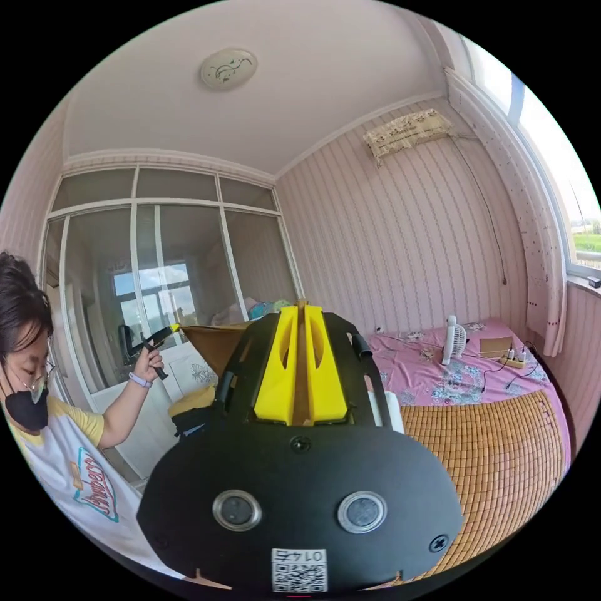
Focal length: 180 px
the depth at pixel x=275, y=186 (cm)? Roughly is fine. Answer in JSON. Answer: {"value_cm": 239}
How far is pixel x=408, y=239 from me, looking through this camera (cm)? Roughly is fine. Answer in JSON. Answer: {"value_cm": 140}
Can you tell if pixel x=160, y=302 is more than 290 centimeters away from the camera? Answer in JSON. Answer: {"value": false}
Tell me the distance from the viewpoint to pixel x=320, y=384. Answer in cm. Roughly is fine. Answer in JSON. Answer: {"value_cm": 7}
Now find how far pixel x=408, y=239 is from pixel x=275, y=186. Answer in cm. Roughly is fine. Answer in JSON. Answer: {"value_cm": 214}
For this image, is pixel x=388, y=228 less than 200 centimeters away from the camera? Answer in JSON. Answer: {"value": true}
